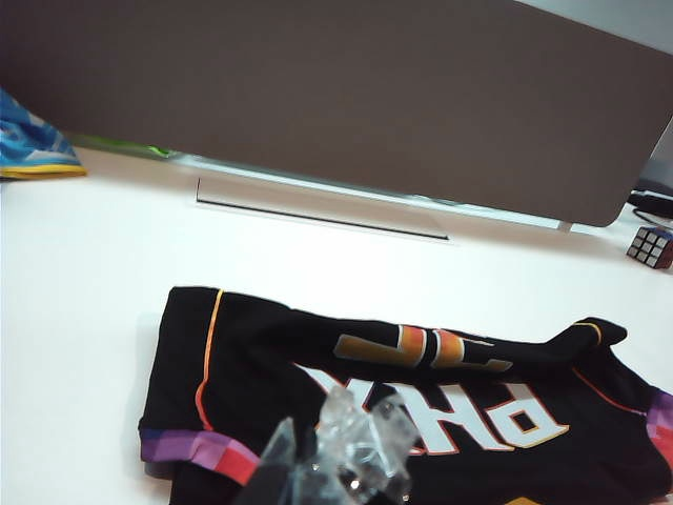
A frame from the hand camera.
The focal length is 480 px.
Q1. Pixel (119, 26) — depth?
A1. Looks like 0.610m.

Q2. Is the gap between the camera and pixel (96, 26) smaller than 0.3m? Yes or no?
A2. No.

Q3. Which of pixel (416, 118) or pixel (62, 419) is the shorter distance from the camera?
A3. Looks like pixel (62, 419).

